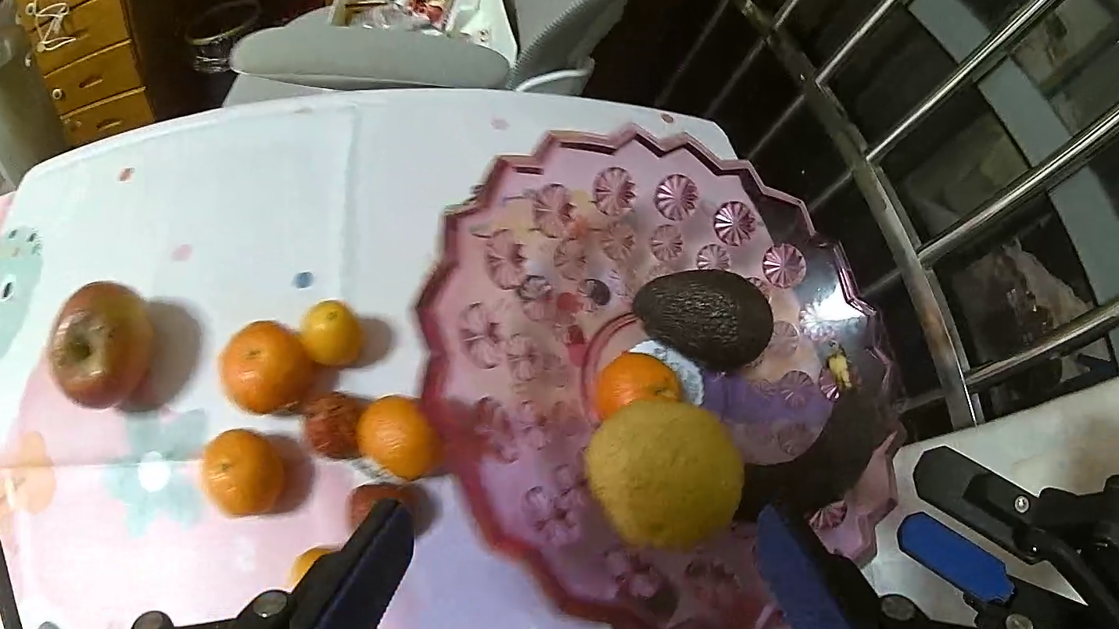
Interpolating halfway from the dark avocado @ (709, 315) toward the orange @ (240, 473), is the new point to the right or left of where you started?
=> left
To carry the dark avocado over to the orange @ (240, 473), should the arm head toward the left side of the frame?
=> yes
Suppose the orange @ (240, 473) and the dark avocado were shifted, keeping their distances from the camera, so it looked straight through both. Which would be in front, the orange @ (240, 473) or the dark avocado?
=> the orange
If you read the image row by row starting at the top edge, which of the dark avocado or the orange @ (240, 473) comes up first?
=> the dark avocado
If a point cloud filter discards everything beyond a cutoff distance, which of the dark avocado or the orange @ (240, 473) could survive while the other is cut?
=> the orange
